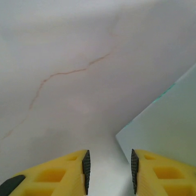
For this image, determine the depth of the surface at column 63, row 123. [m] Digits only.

0.135

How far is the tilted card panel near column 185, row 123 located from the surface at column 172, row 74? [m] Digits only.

0.120

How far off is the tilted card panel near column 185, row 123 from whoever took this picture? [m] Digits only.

0.073

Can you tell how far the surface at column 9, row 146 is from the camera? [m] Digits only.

0.121

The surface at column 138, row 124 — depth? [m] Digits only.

0.104

